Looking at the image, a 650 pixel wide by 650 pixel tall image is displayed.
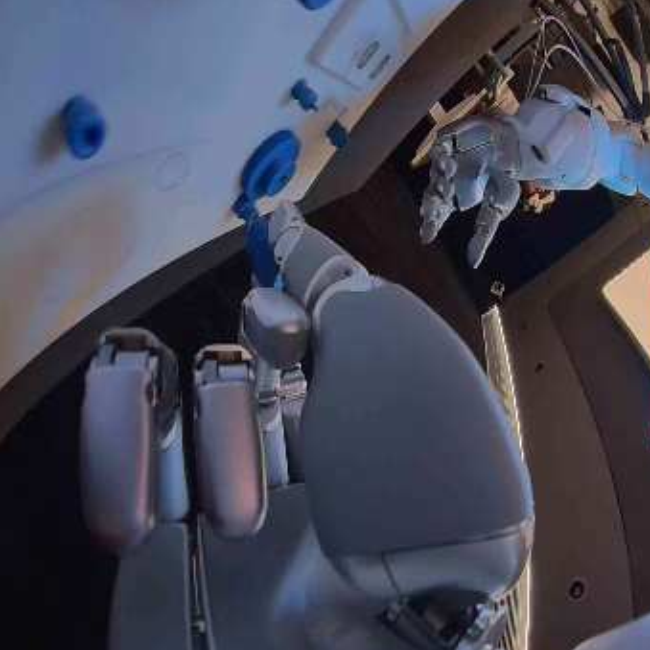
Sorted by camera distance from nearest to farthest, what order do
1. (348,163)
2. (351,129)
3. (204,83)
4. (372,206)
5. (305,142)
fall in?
(204,83)
(305,142)
(351,129)
(348,163)
(372,206)

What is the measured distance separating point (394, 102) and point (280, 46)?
0.298 meters

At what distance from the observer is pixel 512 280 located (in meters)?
2.581

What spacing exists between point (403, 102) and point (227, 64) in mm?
379

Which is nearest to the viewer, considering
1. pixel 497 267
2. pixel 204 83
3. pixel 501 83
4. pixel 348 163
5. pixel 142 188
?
pixel 204 83

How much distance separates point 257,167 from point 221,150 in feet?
0.130

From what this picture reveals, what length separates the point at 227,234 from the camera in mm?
284

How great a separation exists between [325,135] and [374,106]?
4.00 inches

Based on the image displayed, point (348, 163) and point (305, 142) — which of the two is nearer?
point (305, 142)

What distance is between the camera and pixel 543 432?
1.317m

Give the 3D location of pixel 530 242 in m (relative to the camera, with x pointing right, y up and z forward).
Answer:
(2.371, 0.774, 2.384)

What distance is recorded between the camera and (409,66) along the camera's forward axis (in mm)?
252

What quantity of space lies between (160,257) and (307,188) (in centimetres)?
24.6

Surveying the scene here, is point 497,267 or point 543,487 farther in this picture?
point 497,267

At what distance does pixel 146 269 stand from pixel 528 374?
7.968 ft

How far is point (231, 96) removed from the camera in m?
0.117

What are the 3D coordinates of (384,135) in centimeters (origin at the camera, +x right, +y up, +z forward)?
(12.0, 31.0, 46.7)

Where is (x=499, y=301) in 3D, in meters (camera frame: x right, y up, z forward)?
(2.083, 0.226, 2.676)

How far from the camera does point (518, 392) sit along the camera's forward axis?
1712 millimetres

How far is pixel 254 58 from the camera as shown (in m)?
0.106

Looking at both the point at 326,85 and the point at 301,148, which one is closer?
the point at 326,85

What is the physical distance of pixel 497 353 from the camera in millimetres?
2180

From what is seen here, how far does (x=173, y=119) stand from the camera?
0.097 metres
